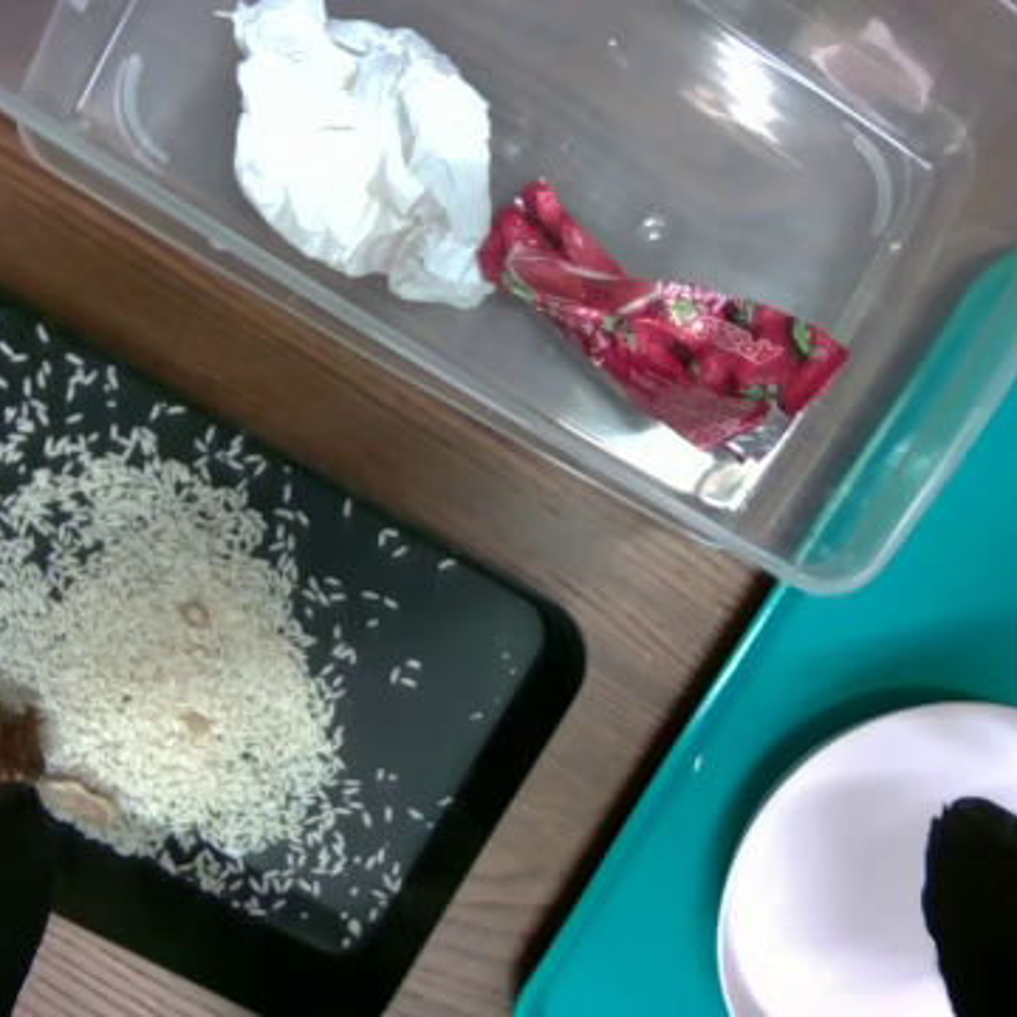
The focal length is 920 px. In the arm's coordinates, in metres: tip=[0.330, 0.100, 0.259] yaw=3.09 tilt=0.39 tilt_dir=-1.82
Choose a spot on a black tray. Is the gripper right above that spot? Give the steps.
Black tray: pixel (456, 733)
Where the gripper would land: (438, 546)
Offset right in the picture ≈ 0.007 m
Offset up in the picture ≈ -0.075 m
Picture right, in the arm's axes = (cos(yaw), sin(yaw)) = (cos(3.09), sin(3.09)) = (-0.999, 0.052)
Picture up, in the arm's axes = (-sin(yaw), cos(yaw)) = (-0.052, -0.999)
Move = offset right * picture right + offset up * picture up = 0.007 * (-0.999, 0.052) + (-0.075) * (-0.052, -0.999) = (-0.003, 0.075) m
Goal = tip + move = (0.330, 0.100) + (-0.003, 0.075) = (0.327, 0.175) m
Distance to move = sqrt((-0.003)^2 + 0.075^2) = 0.075 m
Lined up (within 0.02 m)? 0.075 >= 0.02, so no
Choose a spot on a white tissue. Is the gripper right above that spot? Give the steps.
White tissue: pixel (363, 142)
Where the gripper would land: (438, 546)
Offset right in the picture ≈ -0.026 m
Offset up in the picture ≈ 0.140 m
Picture right, in the arm's axes = (cos(yaw), sin(yaw)) = (cos(3.09), sin(3.09)) = (-0.999, 0.052)
Picture up, in the arm's axes = (-sin(yaw), cos(yaw)) = (-0.052, -0.999)
Move = offset right * picture right + offset up * picture up = -0.026 * (-0.999, 0.052) + 0.140 * (-0.052, -0.999) = (0.019, -0.141) m
Goal = tip + move = (0.330, 0.100) + (0.019, -0.141) = (0.349, -0.041) m
Distance to move = sqrt(0.019^2 + (-0.141)^2) = 0.142 m
Lined up (within 0.02 m)? 0.142 >= 0.02, so no
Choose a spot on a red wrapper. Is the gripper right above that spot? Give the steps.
Red wrapper: pixel (713, 357)
Where the gripper would land: (438, 546)
Offset right in the picture ≈ 0.091 m
Offset up in the picture ≈ 0.070 m
Picture right, in the arm's axes = (cos(yaw), sin(yaw)) = (cos(3.09), sin(3.09)) = (-0.999, 0.052)
Picture up, in the arm's axes = (-sin(yaw), cos(yaw)) = (-0.052, -0.999)
Move = offset right * picture right + offset up * picture up = 0.091 * (-0.999, 0.052) + 0.070 * (-0.052, -0.999) = (-0.095, -0.065) m
Goal = tip + move = (0.330, 0.100) + (-0.095, -0.065) = (0.235, 0.035) m
Distance to move = sqrt((-0.095)^2 + (-0.065)^2) = 0.115 m
Lined up (within 0.02 m)? 0.115 >= 0.02, so no
